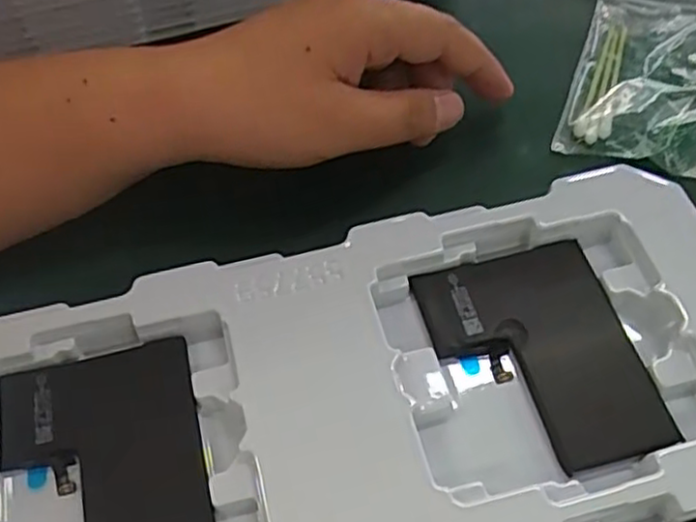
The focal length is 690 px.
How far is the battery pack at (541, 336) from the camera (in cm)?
22.1
